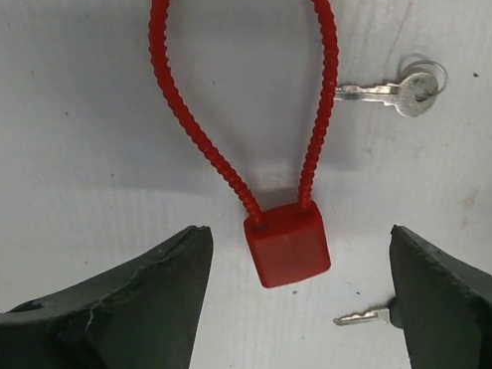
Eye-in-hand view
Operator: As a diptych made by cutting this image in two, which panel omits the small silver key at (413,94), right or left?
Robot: Left
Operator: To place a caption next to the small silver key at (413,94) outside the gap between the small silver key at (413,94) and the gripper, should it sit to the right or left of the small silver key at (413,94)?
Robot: Right
